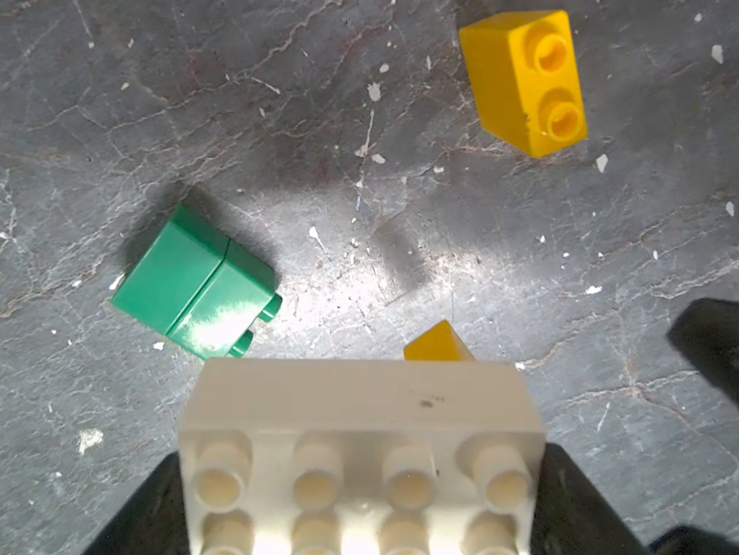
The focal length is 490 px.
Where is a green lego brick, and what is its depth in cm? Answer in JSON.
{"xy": [166, 280], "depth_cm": 14.7}
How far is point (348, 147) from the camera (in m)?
0.158
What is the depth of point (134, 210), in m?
0.155
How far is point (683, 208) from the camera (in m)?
0.182
